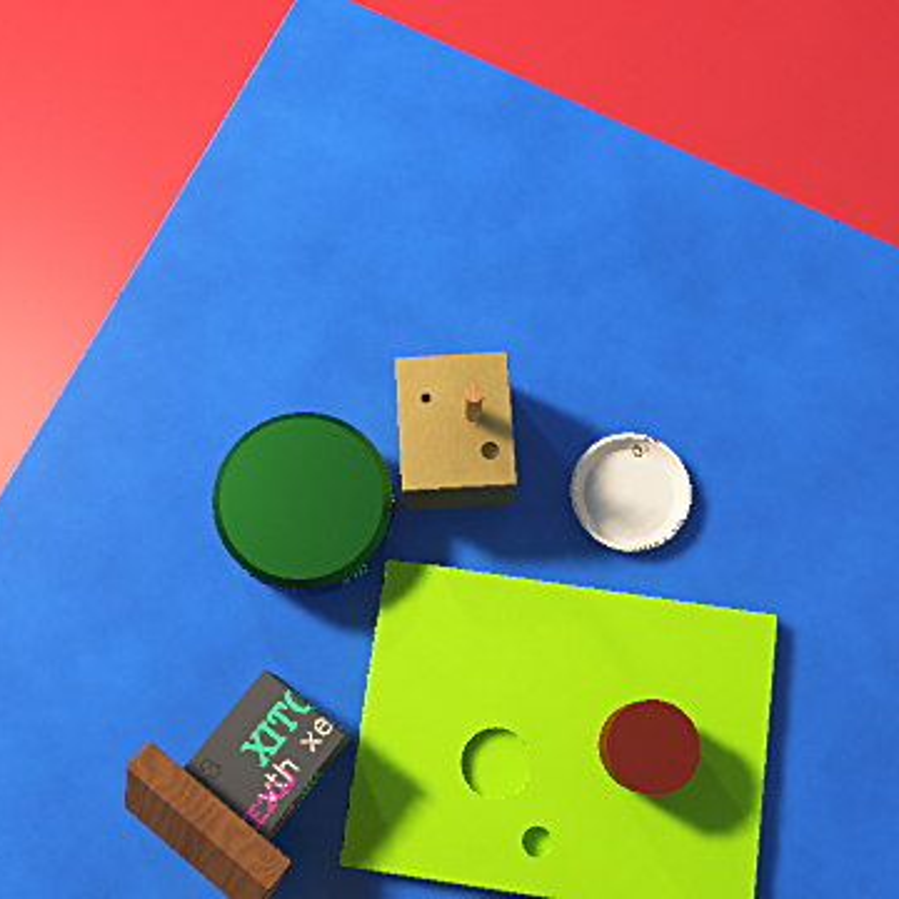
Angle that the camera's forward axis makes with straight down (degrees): 13
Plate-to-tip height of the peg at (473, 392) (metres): 0.03
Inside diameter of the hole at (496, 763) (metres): 0.03
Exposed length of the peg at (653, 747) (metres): 0.03
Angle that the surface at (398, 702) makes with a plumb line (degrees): 90
